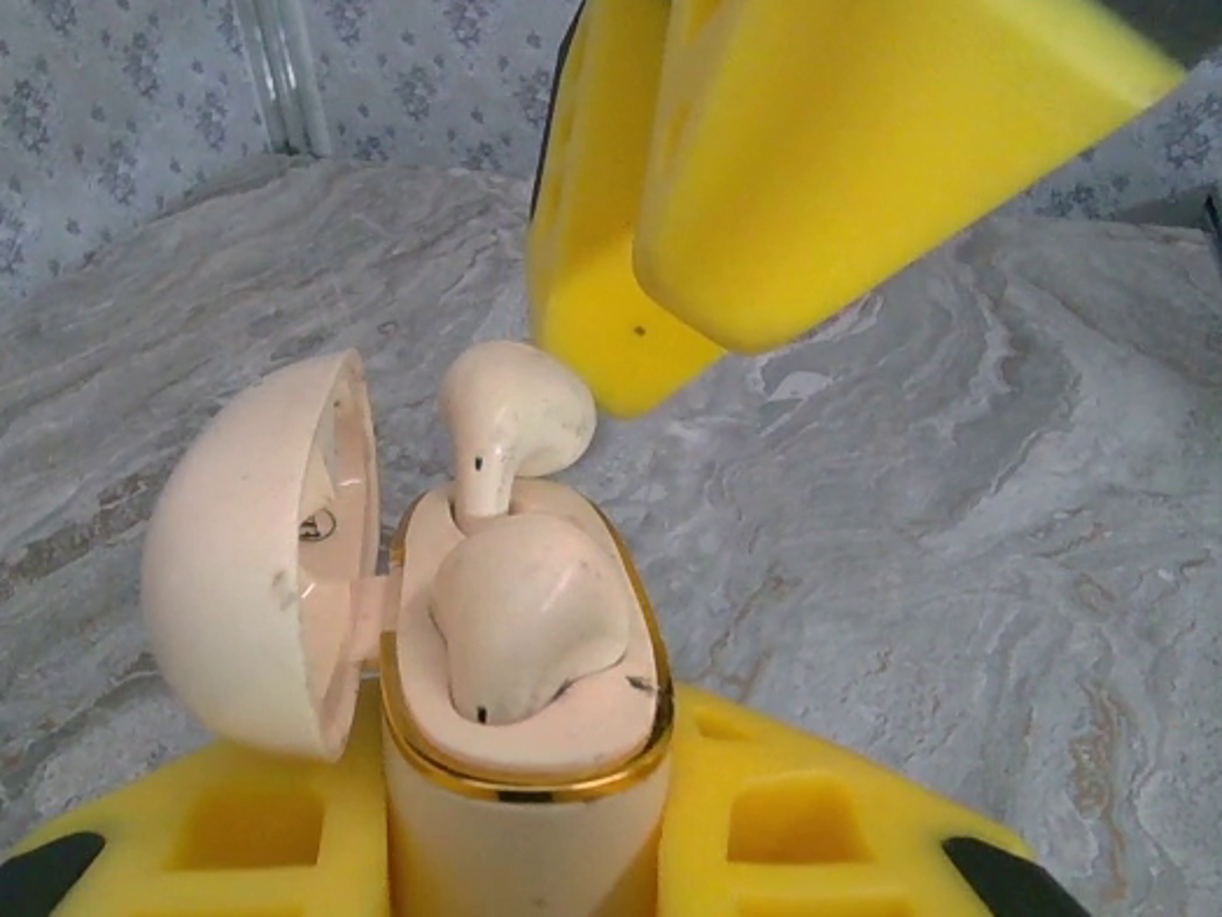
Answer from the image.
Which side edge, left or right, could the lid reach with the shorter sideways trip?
Left

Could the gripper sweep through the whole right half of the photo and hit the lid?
No

